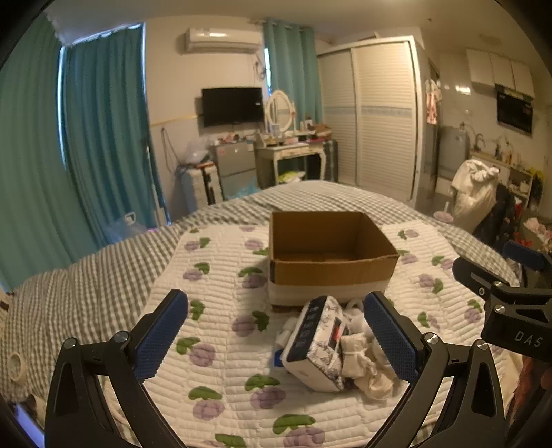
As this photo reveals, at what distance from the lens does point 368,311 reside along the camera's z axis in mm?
100

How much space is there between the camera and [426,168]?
203.5 centimetres

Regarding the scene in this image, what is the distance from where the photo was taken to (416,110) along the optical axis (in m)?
1.609

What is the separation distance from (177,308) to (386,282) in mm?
348

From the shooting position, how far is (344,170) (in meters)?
2.769

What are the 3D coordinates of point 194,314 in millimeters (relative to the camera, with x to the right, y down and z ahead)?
(-148, 155, 360)

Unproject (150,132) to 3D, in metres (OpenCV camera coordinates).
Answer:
(-1.213, -0.987, 1.687)

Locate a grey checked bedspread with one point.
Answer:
(69, 286)

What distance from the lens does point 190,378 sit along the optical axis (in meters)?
0.259

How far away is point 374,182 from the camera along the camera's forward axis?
8.033ft

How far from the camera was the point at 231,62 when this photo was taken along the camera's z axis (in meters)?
1.812

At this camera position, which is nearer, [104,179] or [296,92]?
[104,179]

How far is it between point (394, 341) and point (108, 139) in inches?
92.56

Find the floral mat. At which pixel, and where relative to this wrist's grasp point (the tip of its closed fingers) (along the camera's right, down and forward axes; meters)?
(214, 276), offset (-0.127, 0.061, 0.311)

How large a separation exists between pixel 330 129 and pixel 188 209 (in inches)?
85.22

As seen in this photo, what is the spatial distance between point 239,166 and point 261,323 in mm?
1853

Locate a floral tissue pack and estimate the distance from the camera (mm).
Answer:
[316,341], 214 mm

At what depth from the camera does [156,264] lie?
0.461 meters

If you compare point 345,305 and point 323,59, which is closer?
point 345,305

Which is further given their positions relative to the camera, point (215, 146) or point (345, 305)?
point (215, 146)
